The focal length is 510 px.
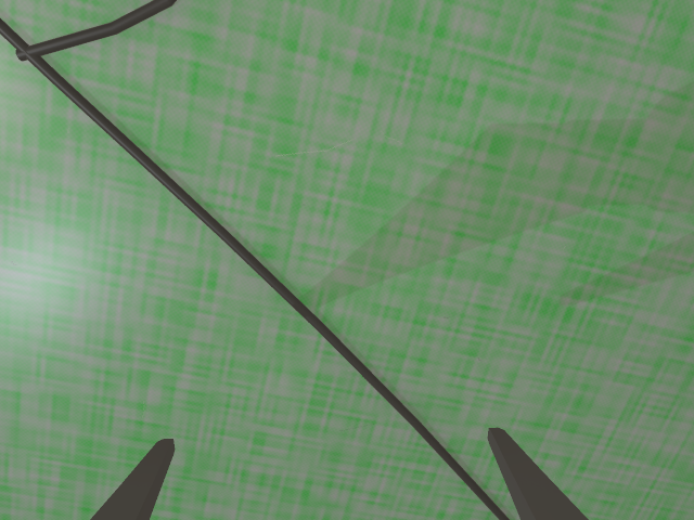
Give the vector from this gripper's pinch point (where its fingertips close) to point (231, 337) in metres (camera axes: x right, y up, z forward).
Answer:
(-0.039, 0.022, 0.045)

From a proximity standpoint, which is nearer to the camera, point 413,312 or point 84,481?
point 413,312

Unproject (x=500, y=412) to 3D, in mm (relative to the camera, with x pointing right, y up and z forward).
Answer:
(61, -61, 206)

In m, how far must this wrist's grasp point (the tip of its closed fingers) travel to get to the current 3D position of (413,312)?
0.061

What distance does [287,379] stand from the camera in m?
0.197

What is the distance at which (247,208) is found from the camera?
17.4 cm

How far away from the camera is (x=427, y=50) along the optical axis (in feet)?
0.524

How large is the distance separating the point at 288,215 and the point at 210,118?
0.040m

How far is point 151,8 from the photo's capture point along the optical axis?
150 mm

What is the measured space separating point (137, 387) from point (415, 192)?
128mm

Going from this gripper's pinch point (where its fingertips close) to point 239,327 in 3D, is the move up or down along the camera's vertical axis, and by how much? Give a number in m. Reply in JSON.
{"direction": "up", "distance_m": 0.026}

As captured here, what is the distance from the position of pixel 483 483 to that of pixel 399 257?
0.109m

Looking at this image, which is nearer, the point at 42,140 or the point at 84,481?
the point at 42,140

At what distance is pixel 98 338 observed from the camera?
18.9 centimetres

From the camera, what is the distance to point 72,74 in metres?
0.158

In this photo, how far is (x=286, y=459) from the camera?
0.210 m

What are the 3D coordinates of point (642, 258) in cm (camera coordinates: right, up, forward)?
(10.7, 0.1, 18.6)

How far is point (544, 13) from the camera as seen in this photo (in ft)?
0.516

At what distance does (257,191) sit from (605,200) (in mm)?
120

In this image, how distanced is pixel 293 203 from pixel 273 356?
6.0 cm

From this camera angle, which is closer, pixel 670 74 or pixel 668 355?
pixel 670 74

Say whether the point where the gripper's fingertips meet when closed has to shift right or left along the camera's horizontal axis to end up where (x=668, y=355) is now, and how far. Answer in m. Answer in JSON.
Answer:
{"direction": "right", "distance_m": 0.129}

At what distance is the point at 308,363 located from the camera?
0.195 metres

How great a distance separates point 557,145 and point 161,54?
5.13 inches

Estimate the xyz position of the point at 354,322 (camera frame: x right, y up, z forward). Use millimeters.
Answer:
(3, -23, 190)
